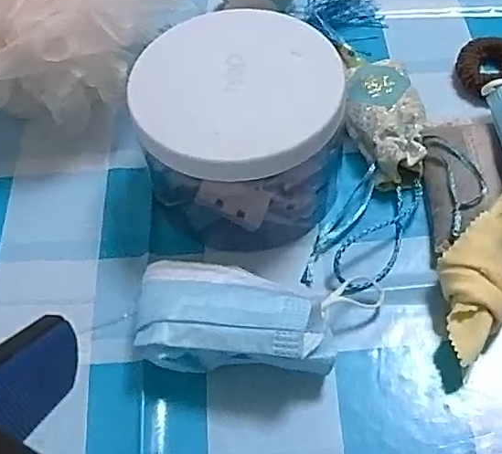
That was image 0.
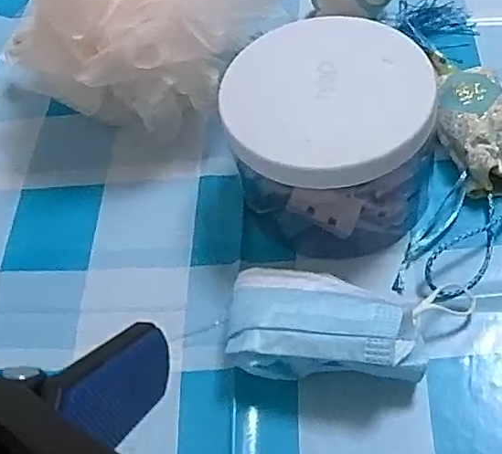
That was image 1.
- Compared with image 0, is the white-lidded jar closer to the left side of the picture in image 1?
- No.
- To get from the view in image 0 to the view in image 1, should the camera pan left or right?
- Left.
